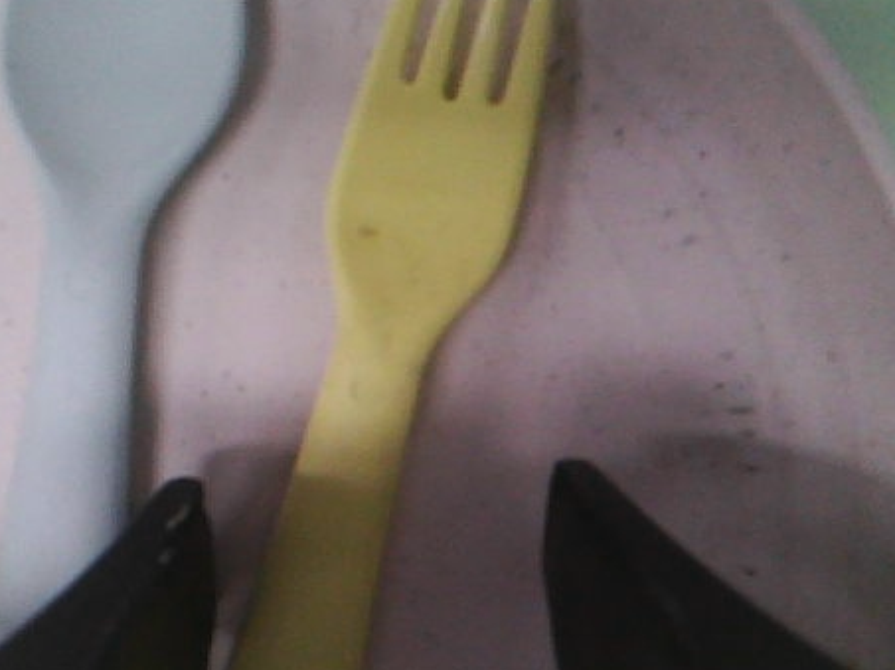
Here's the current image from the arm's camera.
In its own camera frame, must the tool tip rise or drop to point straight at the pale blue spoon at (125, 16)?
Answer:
Head up to aim at the pale blue spoon at (125, 16).
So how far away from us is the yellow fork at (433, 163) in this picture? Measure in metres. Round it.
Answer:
Depth: 0.13 m.
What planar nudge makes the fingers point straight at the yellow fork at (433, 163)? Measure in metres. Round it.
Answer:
Move the gripper 0.01 m right and 0.04 m up.
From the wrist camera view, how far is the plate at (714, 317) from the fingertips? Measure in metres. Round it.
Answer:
0.05 m.
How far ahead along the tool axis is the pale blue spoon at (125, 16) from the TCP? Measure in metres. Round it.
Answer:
It's 0.04 m.
